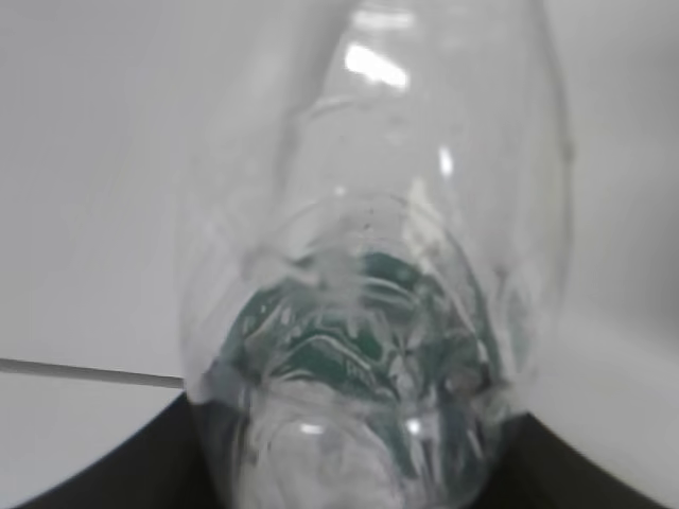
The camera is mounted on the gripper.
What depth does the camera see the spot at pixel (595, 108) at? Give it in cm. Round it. The spot at pixel (595, 108) appears at a camera distance of 27 cm.
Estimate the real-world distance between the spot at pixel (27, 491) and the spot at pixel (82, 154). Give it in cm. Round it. The Euclidean distance from the spot at pixel (27, 491) to the spot at pixel (82, 154) measures 19 cm.
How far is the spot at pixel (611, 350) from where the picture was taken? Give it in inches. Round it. The depth of the spot at pixel (611, 350) is 10 in.
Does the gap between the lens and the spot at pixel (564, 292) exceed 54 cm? No
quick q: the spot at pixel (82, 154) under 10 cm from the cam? No
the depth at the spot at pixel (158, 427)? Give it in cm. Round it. In this image, the depth of the spot at pixel (158, 427) is roughly 8 cm.
